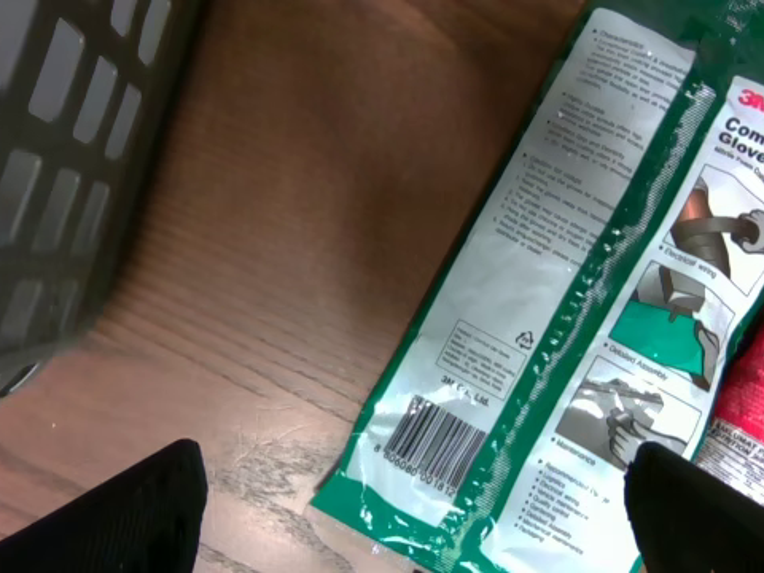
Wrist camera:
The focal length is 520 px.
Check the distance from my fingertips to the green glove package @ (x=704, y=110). 21.3 cm
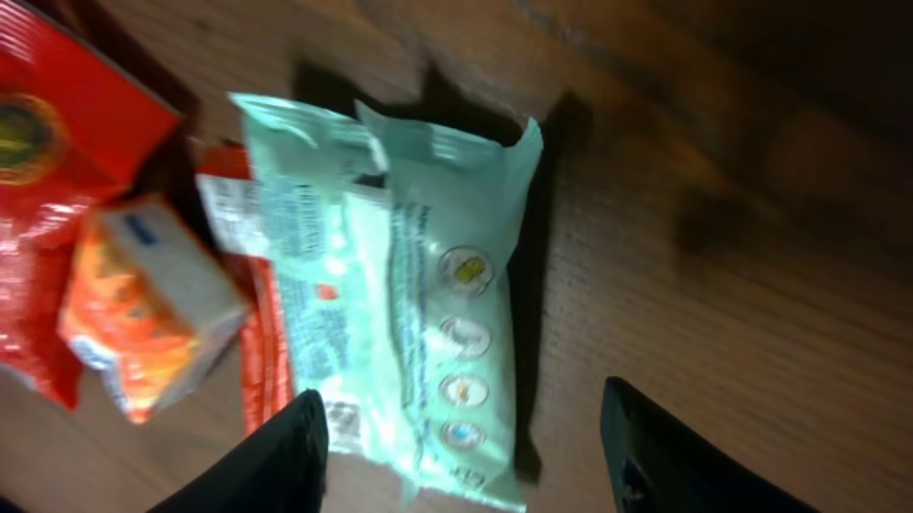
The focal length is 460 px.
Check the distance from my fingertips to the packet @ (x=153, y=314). 10.0 cm
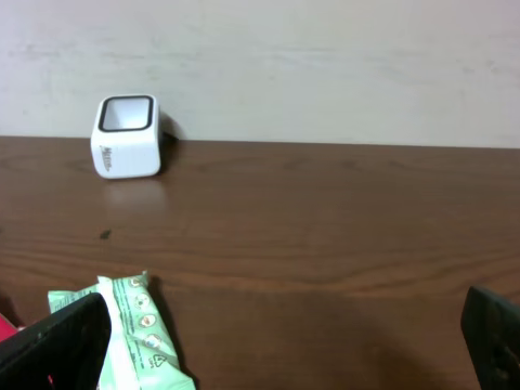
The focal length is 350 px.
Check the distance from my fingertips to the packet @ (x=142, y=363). 18.3 cm
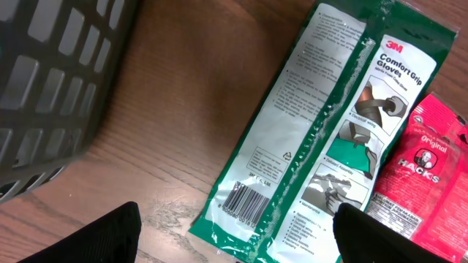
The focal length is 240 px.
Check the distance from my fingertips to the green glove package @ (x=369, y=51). 21.2 cm
